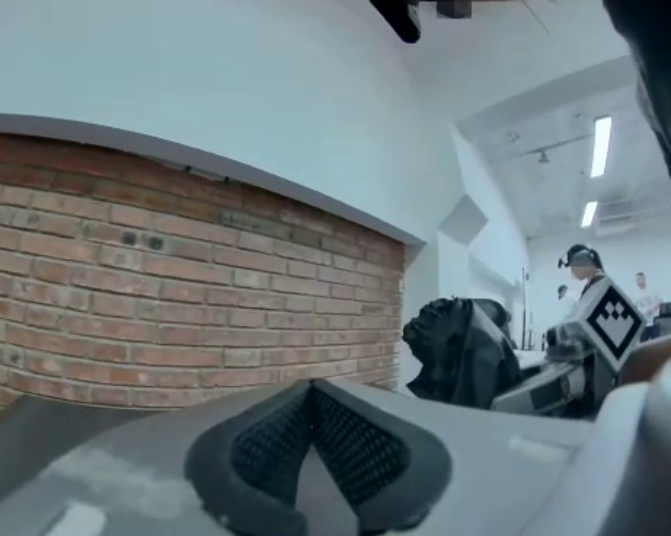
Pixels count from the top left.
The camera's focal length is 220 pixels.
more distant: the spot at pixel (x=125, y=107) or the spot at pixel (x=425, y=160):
the spot at pixel (x=425, y=160)
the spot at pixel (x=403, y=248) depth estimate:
1.16m
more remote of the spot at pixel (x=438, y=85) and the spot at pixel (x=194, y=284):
the spot at pixel (x=438, y=85)
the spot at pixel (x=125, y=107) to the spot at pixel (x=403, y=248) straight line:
1.24m
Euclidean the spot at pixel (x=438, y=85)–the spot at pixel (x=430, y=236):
1.04m
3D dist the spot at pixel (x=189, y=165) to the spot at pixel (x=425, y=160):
1.12m
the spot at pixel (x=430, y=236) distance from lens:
1.05m
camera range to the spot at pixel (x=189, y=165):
0.48m
